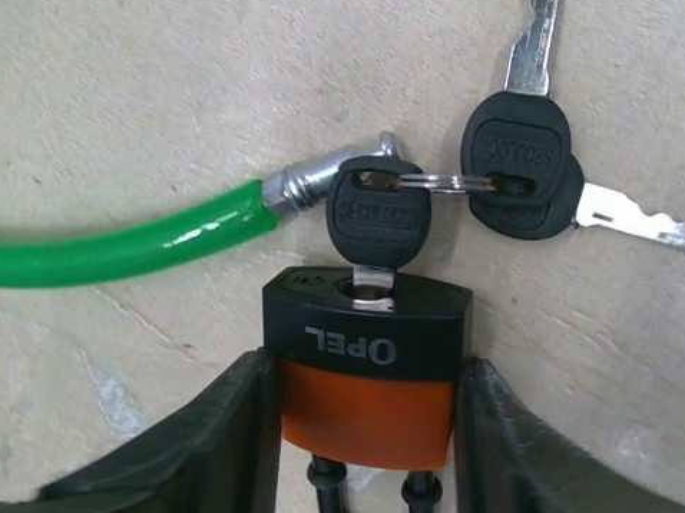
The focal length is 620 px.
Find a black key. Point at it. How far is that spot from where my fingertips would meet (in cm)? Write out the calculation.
Where the fingertips would meet: at (373, 371), depth ≈ 14.8 cm
Black key: at (377, 214), depth ≈ 13.0 cm
Forward = object depth − fingertip depth = 13.0 − 14.8 = -1.8 cm
Right of the fingertips ≈ 0.2 cm
Down from the fingertips ≈ -3.6 cm
Total distance = √(forward² + right² + down²) = √((-1.8)² + 0.2² + (-3.6)²) = 4.0 cm
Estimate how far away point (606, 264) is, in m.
0.140
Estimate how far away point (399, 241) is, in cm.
13.1
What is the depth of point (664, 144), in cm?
13.1
